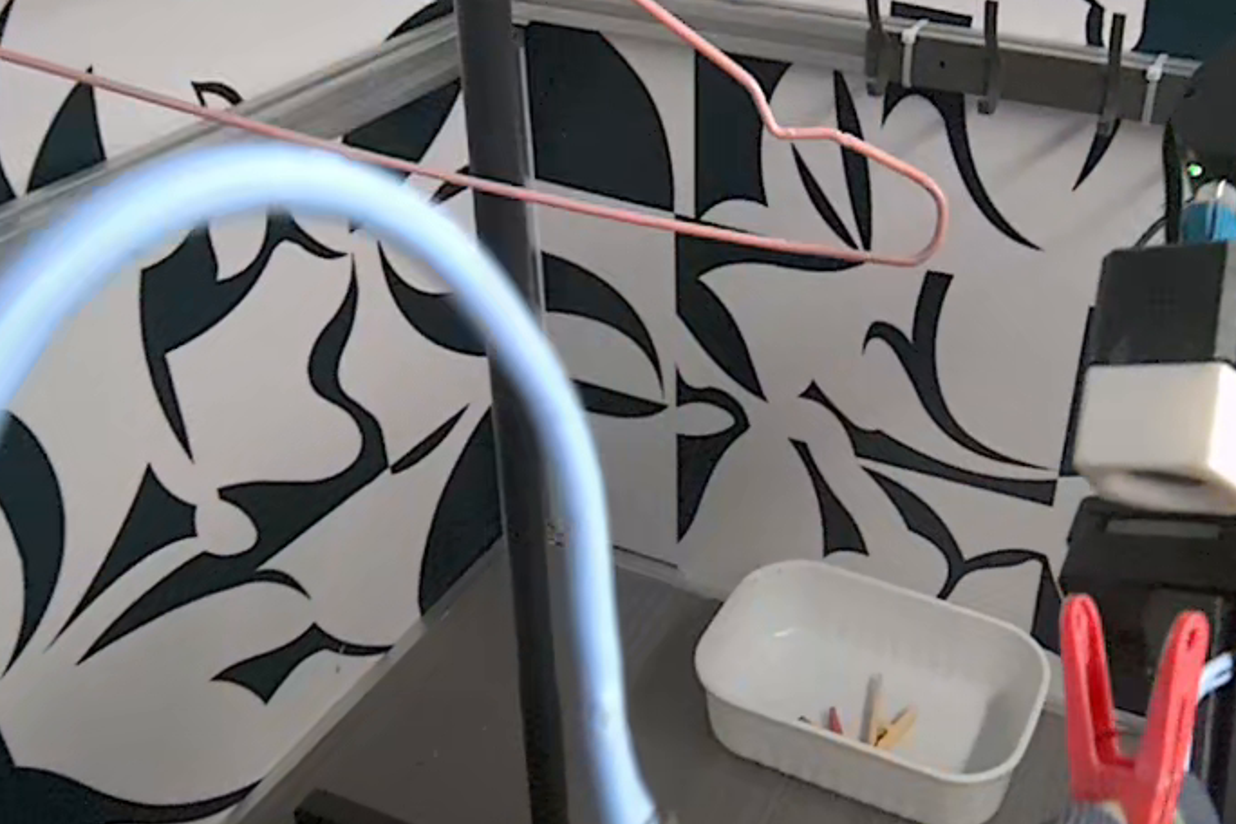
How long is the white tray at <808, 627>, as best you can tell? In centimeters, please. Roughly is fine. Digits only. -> 25
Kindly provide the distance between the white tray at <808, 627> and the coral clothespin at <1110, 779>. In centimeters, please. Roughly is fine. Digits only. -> 75
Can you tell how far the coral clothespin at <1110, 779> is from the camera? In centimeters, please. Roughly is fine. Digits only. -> 23
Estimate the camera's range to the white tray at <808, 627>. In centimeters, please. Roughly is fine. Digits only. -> 98
